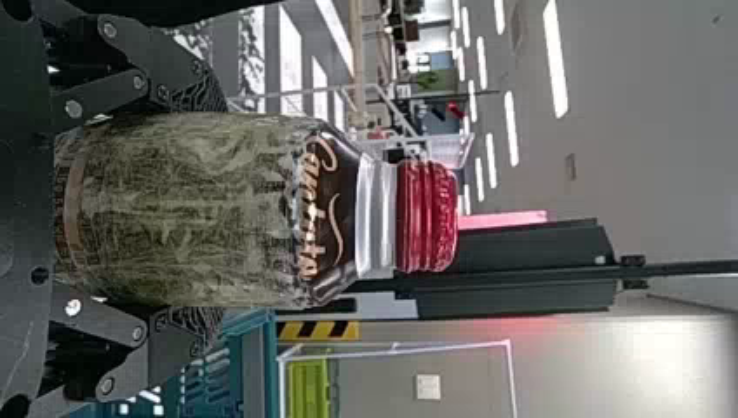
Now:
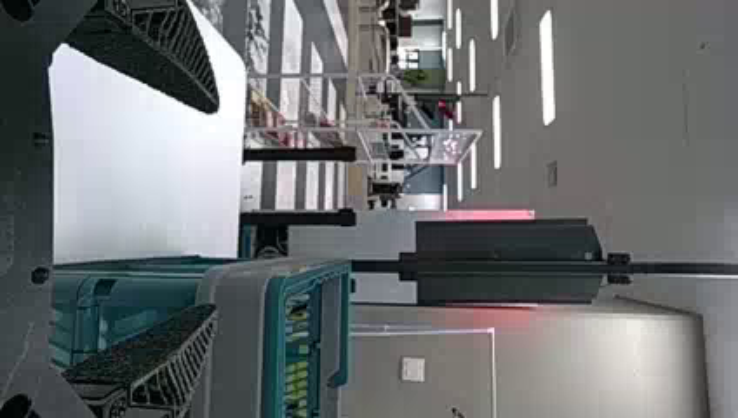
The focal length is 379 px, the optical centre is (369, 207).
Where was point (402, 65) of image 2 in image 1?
[413, 69]
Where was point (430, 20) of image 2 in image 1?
[438, 21]
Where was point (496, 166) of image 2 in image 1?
[514, 163]
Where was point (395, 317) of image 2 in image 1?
[403, 334]
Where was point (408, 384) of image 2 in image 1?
[423, 402]
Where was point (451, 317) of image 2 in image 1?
[465, 330]
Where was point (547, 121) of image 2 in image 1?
[559, 113]
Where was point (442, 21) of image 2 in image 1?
[450, 21]
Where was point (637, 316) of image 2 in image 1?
[670, 318]
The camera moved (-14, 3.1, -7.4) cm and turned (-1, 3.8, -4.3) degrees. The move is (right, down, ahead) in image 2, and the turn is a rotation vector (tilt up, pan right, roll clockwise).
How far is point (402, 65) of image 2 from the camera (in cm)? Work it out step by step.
Same point in image 1: (413, 69)
Lens distortion: small
With the camera's turn undone = (413, 69) rotated by (1, -3.8, 4.3) degrees = (398, 65)
Disparity in x = 398 − 402 = -4 px, too small to triangulate
Estimated depth ≈ 582.5 cm
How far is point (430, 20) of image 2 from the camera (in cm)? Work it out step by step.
Same point in image 1: (438, 21)
Lens distortion: small
With the camera's turn undone = (438, 21) rotated by (1, -3.8, 4.3) degrees = (427, 20)
Disparity in x = 427 − 430 = -3 px, too small to triangulate
Estimated depth ≈ 586.2 cm
